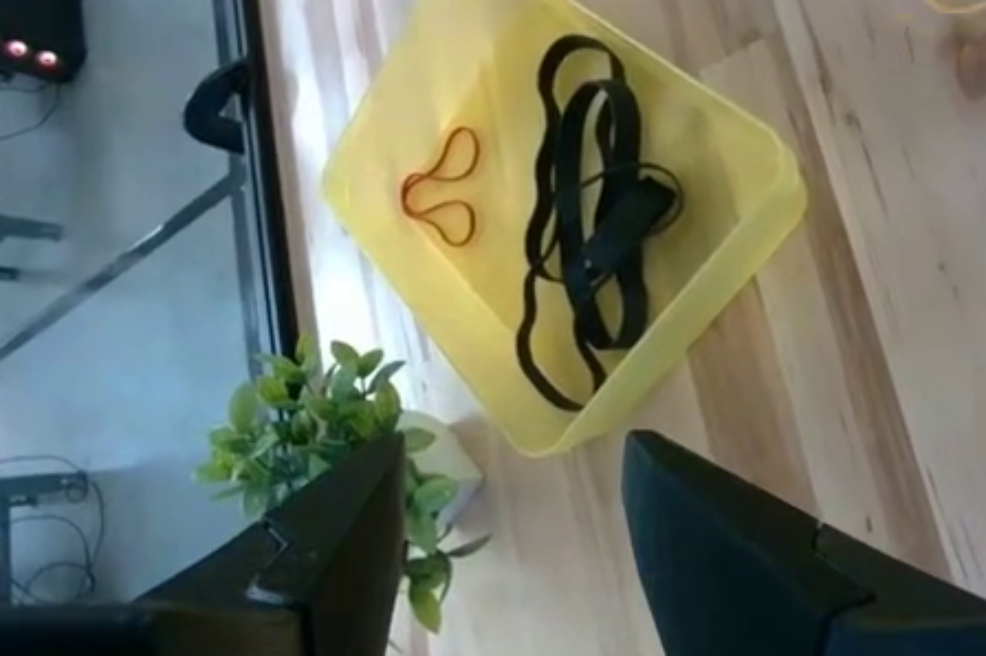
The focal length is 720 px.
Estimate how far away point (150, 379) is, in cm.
262.3
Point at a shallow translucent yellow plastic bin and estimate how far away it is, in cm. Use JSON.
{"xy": [454, 82], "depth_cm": 47.1}
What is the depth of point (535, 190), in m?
0.440
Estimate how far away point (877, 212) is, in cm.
31.6
